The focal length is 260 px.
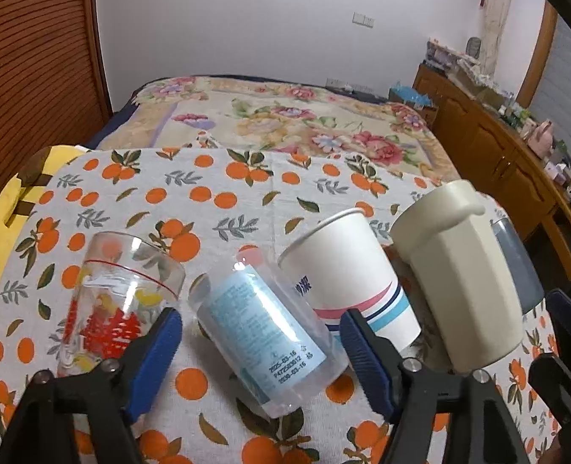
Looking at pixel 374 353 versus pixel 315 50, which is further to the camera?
pixel 315 50

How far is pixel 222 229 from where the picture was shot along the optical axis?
0.209 meters

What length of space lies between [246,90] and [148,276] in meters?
1.106

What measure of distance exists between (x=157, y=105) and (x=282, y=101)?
50.2 cm

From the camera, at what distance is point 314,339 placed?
115mm

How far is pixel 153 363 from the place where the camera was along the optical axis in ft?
0.245

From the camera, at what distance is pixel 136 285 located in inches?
4.29

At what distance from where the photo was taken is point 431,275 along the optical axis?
17.0 centimetres

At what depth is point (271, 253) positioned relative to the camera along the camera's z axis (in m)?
0.204

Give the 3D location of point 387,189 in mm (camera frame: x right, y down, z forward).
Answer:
(121, -50, 288)

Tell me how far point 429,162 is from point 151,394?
1106mm

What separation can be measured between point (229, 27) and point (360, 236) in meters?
1.943

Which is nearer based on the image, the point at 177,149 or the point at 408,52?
the point at 177,149

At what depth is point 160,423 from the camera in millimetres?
111

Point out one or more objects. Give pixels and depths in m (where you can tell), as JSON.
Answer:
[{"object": "orange-print tablecloth", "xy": [221, 436], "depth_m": 0.116}, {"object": "cream mug", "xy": [463, 283], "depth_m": 0.145}, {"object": "printed glass", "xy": [115, 305]}, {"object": "blue label", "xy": [259, 330], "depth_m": 0.112}, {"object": "striped paper cup", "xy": [349, 283], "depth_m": 0.135}]

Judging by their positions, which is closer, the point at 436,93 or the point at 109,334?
the point at 109,334

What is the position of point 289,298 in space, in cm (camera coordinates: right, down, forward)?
(0.2, 3.3, 12.6)

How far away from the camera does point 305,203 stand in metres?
0.245
